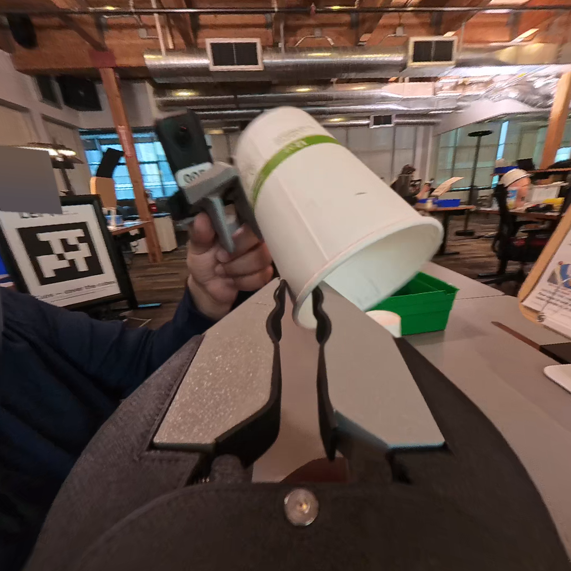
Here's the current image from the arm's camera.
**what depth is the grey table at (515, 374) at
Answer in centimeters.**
46.8 cm.

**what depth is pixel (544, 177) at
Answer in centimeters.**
436.4 cm.

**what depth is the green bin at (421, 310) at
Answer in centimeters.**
60.4 cm.

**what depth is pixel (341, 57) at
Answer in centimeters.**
414.4 cm.

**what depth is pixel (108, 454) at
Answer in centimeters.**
6.0 cm.

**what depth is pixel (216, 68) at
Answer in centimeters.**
397.4 cm.

